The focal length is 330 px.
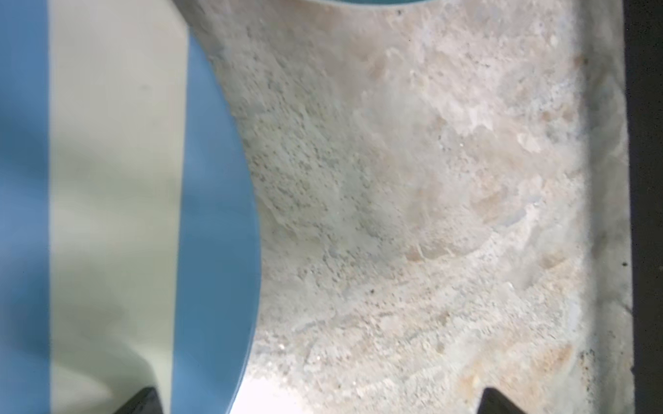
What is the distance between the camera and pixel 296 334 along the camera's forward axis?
116 millimetres

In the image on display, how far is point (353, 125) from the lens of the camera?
0.115 m

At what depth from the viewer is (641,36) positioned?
134 mm

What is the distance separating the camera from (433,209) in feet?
0.446

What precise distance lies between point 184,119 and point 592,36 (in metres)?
0.192

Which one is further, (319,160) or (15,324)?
(319,160)

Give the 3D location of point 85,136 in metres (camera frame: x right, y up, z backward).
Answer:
(-0.059, 0.016, -0.077)

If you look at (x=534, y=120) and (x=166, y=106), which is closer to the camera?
(x=166, y=106)

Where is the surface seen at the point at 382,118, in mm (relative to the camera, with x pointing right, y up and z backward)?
(18, 29, -120)

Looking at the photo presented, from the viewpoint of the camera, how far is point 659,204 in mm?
146

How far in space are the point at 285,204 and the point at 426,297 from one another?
7.4 cm

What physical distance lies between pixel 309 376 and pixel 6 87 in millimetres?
115

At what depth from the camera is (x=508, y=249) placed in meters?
0.160

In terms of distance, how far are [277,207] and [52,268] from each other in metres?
0.060

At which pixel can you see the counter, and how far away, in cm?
(414, 217), 13.2 cm

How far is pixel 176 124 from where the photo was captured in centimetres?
8.5

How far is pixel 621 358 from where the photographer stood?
0.225 meters

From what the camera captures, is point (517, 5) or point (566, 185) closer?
point (517, 5)
